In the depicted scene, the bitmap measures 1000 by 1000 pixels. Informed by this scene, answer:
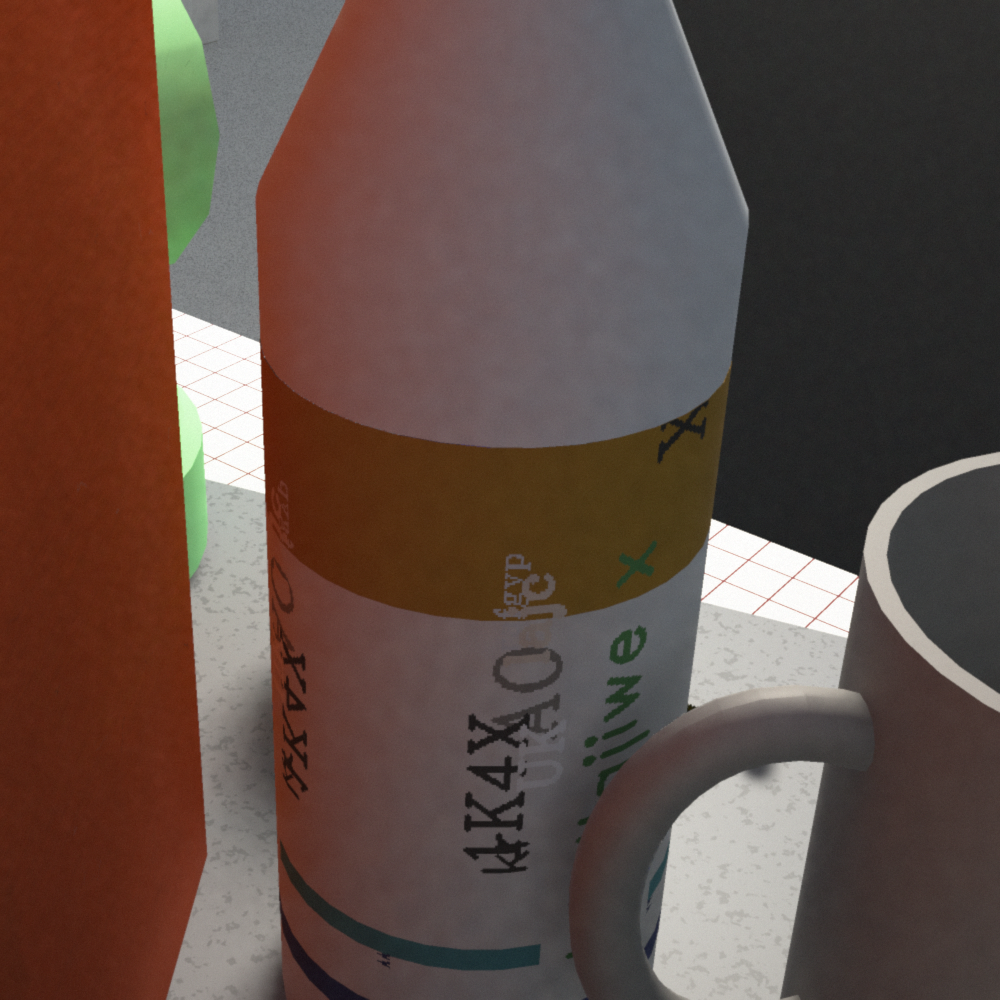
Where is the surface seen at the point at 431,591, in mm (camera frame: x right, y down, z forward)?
(-9, 12, 205)

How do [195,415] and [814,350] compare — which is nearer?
[195,415]

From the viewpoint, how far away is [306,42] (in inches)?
120.99

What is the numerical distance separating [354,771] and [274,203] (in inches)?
3.13

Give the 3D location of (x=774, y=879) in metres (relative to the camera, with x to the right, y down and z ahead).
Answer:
(0.051, 0.071, 0.302)

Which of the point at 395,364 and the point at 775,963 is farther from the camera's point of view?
the point at 775,963

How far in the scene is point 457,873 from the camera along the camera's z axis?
0.750 feet

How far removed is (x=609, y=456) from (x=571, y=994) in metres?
0.094

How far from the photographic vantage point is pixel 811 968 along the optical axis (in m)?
0.233

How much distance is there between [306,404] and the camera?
0.665ft

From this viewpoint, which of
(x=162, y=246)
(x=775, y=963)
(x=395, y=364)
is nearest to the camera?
(x=395, y=364)

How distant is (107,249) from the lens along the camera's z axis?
206 mm

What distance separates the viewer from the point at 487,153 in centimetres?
18.2

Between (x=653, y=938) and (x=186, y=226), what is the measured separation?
185 mm

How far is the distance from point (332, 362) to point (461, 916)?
0.283 feet

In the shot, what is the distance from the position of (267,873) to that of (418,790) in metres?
0.087

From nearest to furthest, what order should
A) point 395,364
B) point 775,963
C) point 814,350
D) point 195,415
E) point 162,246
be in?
point 395,364 < point 162,246 < point 775,963 < point 195,415 < point 814,350

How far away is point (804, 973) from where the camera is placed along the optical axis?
237 mm

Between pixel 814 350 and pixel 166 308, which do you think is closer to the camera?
pixel 166 308

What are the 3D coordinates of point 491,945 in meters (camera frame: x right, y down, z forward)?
(-0.001, 0.065, 0.236)

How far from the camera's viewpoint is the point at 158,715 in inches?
9.93

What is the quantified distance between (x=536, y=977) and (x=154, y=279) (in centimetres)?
11.7

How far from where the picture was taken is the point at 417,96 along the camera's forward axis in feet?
0.603
